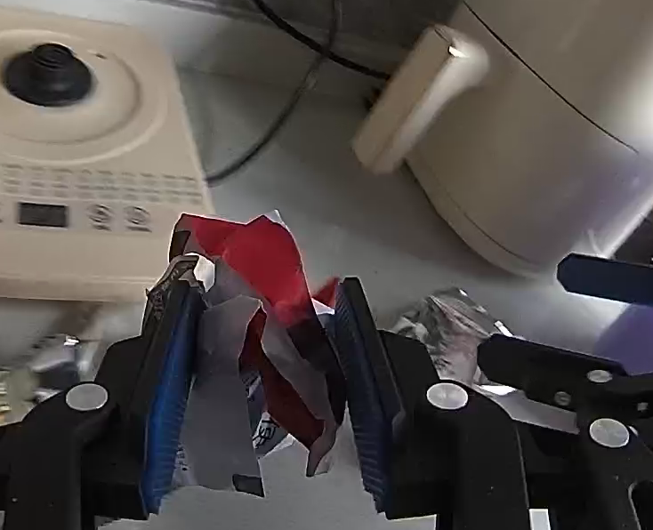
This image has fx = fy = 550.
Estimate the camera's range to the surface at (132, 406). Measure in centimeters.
7.8 cm from the camera.
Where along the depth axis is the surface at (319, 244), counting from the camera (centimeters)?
Roughly 32.9 cm from the viewpoint.
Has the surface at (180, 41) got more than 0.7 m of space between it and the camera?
No
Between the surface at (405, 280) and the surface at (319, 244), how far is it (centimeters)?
6.0 cm or so.
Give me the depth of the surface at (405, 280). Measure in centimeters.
Depth: 34.3 cm.
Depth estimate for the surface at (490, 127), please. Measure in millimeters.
The depth is 347 mm.
